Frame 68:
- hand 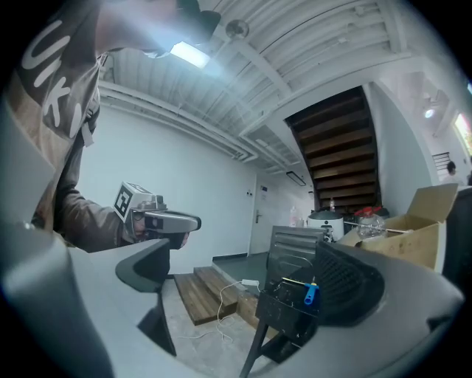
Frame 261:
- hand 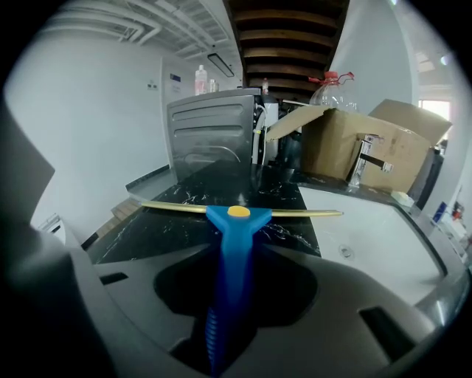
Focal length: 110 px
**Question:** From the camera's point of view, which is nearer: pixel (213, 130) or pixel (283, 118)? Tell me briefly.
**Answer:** Should be pixel (213, 130).

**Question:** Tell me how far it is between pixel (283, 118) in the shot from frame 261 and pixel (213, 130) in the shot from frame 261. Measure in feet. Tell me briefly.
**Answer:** My estimate is 1.4 feet.

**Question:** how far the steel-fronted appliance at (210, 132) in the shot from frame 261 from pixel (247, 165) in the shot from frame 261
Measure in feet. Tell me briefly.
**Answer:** Roughly 0.9 feet in a straight line.

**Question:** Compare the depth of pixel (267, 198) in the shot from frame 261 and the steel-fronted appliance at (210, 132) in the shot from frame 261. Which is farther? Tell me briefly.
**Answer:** It's the steel-fronted appliance at (210, 132) in the shot from frame 261.

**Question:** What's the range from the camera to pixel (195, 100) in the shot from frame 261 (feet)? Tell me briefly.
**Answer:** I'd estimate 1.5 feet.

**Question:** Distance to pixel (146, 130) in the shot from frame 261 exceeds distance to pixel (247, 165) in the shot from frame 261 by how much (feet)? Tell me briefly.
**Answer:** About 3.2 feet further away.

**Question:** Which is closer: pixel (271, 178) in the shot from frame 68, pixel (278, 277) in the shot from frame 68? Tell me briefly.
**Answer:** Pixel (278, 277) in the shot from frame 68 is closer.

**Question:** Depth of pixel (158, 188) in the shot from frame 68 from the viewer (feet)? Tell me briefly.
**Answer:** 4.8 feet or so.

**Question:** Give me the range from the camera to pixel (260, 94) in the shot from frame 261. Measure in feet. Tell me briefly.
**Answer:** 1.2 feet or so.

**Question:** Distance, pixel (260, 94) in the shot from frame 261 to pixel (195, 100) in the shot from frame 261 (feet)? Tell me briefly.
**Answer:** Somewhere around 1.0 feet.

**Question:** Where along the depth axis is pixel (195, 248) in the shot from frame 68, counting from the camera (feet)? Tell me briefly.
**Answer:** 5.5 feet from the camera.

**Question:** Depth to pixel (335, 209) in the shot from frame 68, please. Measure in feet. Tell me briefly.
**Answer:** Pixel (335, 209) in the shot from frame 68 sits about 6.6 feet away.

